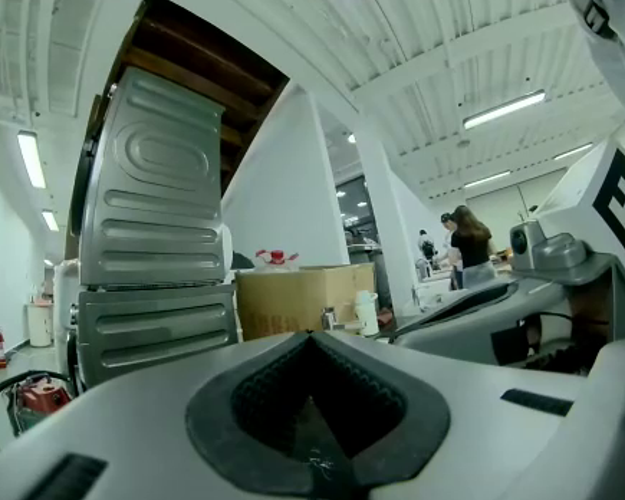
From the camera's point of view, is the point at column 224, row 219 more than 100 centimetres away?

yes

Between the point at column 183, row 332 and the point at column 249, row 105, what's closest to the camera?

The point at column 183, row 332, by the look of it.

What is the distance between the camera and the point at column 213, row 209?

The depth is 78 centimetres.

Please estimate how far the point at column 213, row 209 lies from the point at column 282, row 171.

roughly 106 centimetres

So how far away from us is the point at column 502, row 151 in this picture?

Estimated at 329 centimetres.

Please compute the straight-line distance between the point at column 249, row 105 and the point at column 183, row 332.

My estimate is 179 centimetres.

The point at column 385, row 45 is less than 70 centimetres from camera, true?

no

